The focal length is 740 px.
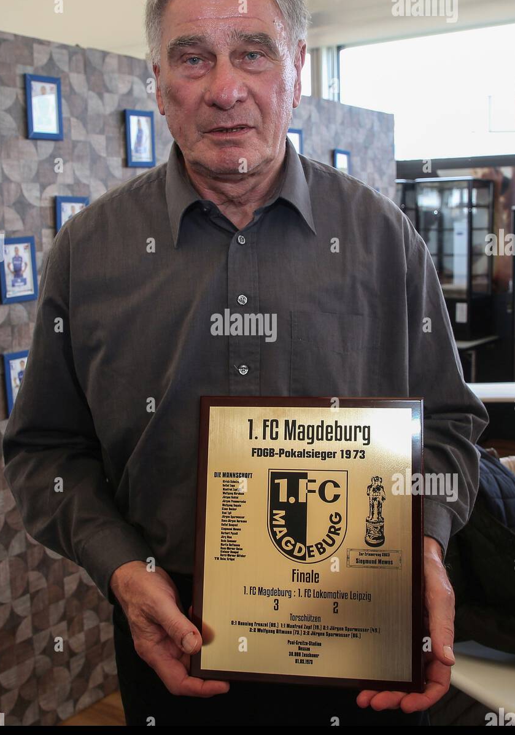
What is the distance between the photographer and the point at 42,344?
136cm

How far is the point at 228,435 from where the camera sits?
1131mm

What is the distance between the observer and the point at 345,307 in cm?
133

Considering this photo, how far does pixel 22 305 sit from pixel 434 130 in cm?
582

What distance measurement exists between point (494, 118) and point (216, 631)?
6981 mm

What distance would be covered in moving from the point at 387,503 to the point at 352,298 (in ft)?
1.31

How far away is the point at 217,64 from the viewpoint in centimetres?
121

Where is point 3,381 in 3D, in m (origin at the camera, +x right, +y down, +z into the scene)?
(-0.94, 0.05, 2.72)

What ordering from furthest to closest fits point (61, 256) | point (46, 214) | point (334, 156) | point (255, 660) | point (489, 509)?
point (334, 156) → point (46, 214) → point (489, 509) → point (61, 256) → point (255, 660)

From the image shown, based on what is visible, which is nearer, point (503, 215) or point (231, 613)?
point (231, 613)

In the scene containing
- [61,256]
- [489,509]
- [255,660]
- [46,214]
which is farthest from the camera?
[46,214]

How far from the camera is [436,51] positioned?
7054mm

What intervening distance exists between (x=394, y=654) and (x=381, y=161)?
4.66 metres

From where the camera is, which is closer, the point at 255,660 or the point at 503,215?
the point at 255,660

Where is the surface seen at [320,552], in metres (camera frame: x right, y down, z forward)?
(0.09, 0.28, 1.12)

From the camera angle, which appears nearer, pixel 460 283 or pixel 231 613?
pixel 231 613

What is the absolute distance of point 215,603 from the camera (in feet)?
3.67

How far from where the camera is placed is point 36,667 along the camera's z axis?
115 inches

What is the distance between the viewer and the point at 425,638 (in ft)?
3.78

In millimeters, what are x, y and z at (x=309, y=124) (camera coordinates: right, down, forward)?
(317, -1474, 4450)

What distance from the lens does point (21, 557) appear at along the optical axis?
2.83m

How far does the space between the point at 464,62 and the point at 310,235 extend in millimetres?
6437

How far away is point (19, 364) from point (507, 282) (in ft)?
19.5
